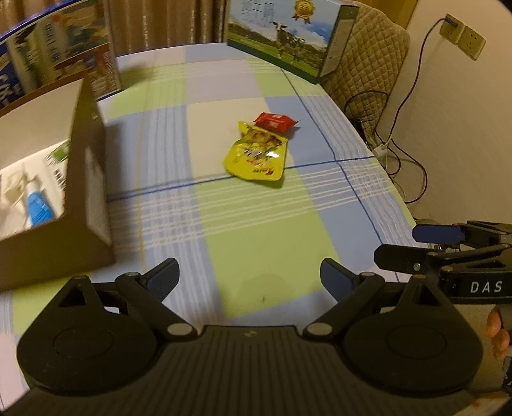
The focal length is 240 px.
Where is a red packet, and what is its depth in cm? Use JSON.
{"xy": [275, 122], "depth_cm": 35.0}
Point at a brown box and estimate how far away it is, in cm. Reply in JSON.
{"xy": [86, 198], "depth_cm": 19.0}
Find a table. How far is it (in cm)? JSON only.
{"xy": [262, 230], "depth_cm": 28.1}
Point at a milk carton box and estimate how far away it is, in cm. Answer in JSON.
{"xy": [285, 35], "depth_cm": 42.7}
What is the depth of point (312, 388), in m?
0.038
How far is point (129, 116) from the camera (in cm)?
35.6
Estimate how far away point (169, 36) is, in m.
1.173
